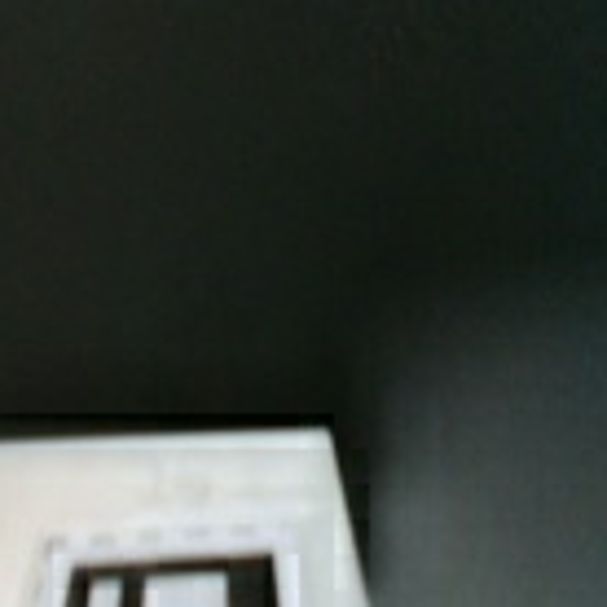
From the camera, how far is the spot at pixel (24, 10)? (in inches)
Maybe 3.1 in.
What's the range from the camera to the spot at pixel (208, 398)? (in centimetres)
The depth is 8.9 cm.
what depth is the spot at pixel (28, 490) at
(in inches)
It's roughly 3.0 in from the lens.
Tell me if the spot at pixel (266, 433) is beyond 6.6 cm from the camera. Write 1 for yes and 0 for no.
1
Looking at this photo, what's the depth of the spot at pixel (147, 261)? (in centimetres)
8.5 cm, roughly.
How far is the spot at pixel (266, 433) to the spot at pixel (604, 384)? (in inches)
About 1.8 in.
